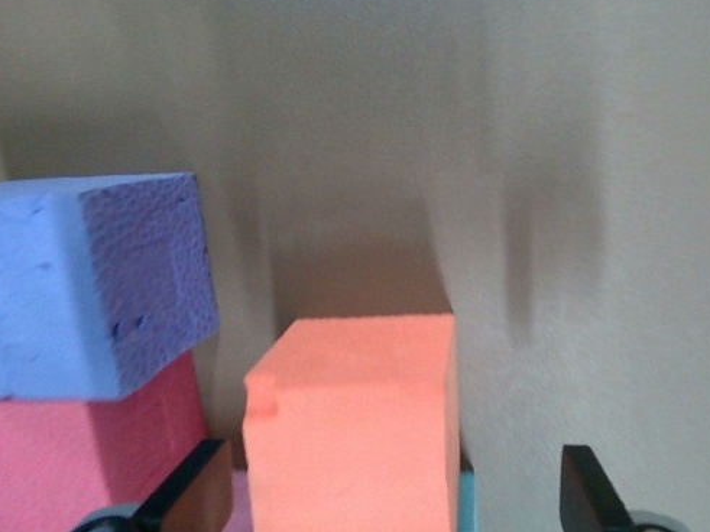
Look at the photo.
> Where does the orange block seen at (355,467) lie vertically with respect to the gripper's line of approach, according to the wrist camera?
0.009 metres up
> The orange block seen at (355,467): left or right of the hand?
Left
